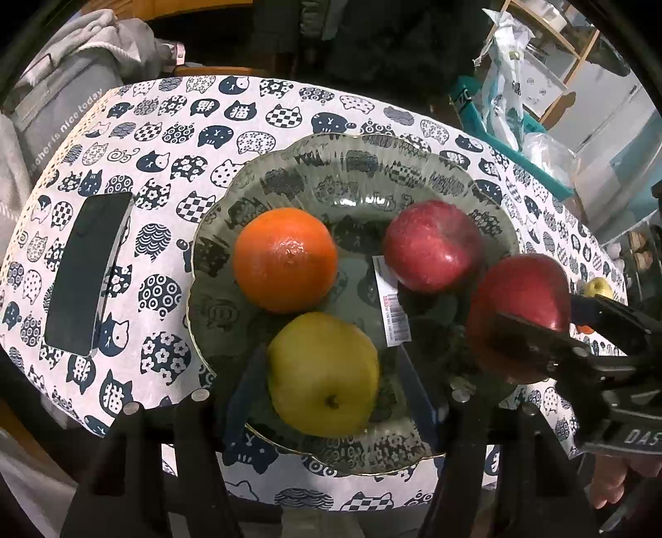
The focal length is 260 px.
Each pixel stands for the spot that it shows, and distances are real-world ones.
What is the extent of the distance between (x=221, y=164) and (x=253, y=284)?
0.501 feet

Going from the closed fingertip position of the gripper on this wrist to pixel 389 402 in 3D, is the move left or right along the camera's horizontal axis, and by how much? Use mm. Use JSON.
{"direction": "right", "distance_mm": 44}

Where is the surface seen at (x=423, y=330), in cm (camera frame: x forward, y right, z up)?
(18.7, 7.4, -4.1)

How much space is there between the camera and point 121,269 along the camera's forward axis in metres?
0.17

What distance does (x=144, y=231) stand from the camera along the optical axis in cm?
18.1

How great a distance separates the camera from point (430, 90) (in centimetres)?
43.9

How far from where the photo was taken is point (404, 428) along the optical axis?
154mm

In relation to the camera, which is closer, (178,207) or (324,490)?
(324,490)

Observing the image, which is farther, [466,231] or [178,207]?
[178,207]

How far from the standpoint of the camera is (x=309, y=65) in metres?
0.43

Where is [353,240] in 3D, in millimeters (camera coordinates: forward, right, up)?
(214, 21, 33)

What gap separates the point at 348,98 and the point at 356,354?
0.29 metres

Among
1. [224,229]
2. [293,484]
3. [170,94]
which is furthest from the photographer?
[170,94]

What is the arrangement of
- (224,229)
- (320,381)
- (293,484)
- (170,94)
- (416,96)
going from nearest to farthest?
(320,381) < (293,484) < (224,229) < (170,94) < (416,96)

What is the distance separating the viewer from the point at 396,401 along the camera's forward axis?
16.6cm

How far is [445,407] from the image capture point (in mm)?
67

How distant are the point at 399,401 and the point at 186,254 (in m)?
0.20

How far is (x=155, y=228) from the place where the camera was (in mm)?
184

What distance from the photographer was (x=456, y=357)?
18.0 centimetres

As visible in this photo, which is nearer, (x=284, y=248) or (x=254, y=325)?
(x=284, y=248)

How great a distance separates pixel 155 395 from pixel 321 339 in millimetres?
127

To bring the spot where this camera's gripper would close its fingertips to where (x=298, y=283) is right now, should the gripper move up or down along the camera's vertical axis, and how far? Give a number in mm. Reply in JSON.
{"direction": "up", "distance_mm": 32}

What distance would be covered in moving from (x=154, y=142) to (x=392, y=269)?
0.28 metres

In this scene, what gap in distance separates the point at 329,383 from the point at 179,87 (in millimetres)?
376

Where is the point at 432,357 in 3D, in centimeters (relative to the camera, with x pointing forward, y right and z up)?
(18.3, 8.2, -6.2)

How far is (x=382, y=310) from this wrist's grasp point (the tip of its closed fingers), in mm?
73

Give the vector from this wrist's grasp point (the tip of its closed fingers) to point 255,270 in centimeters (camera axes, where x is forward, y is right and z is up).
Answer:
(0.8, -4.1, 4.0)
